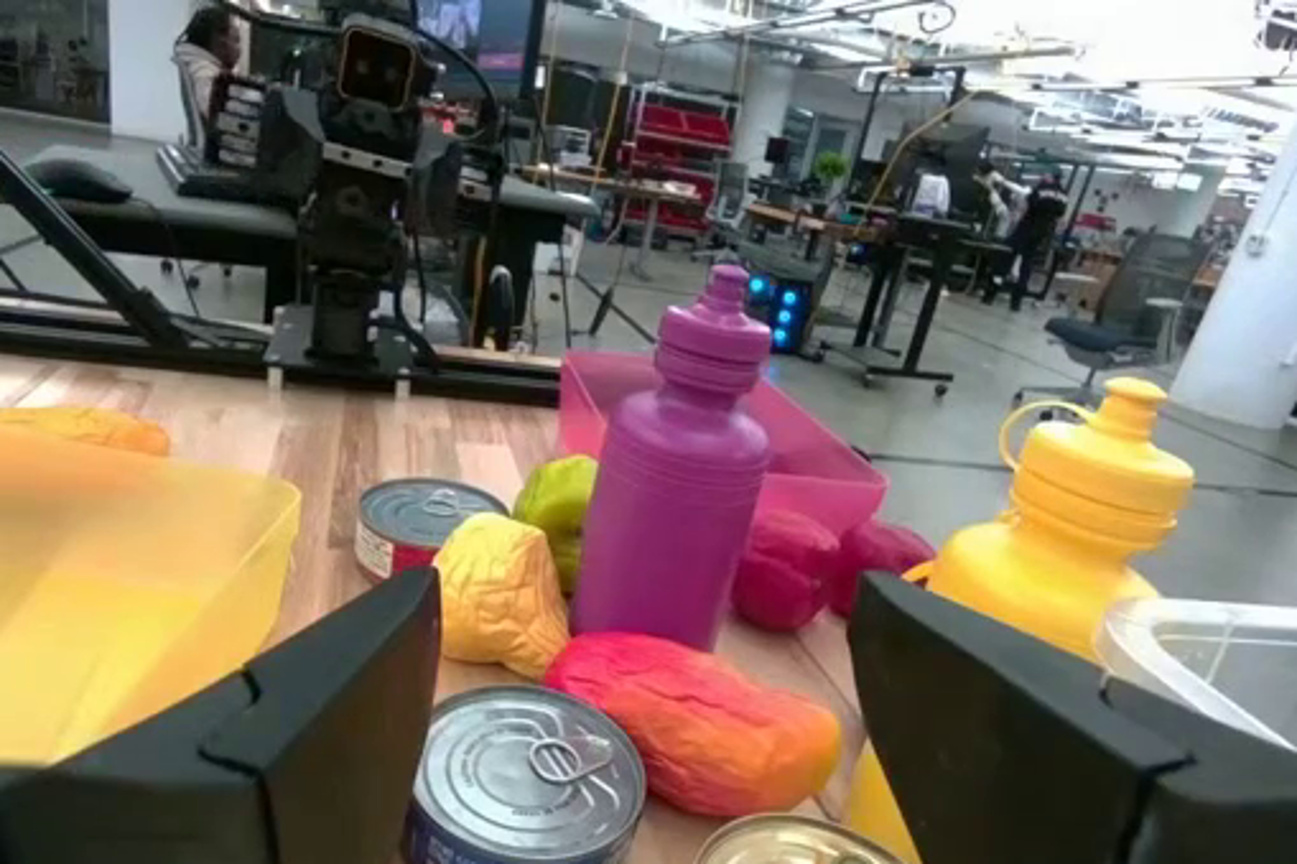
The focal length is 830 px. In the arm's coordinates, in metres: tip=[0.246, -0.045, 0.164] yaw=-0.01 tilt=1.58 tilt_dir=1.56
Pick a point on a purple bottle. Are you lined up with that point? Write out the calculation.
Purple bottle: at (686, 447)
Going straight down, the gripper lands: below the image
Gap right in the image ≈ 0.050 m
Gap up in the image ≈ 0.238 m
Image right, in the arm's axes = (cos(yaw), sin(yaw)) = (cos(-0.01), sin(-0.01)) = (1.000, -0.010)
Image up, in the arm's axes = (-sin(yaw), cos(yaw)) = (0.010, 1.000)
Move = gap right × image right + gap up × image up = 0.050 × (1.000, -0.010) + 0.238 × (0.010, 1.000) = (0.052, 0.237) m
Goal = tip + move = (0.246, -0.045) + (0.052, 0.237) = (0.298, 0.192) m
Distance to move = √(0.052² + 0.237²) = 0.243 m
Lined up (within 0.02 m)? 0.243 ≥ 0.02, so no
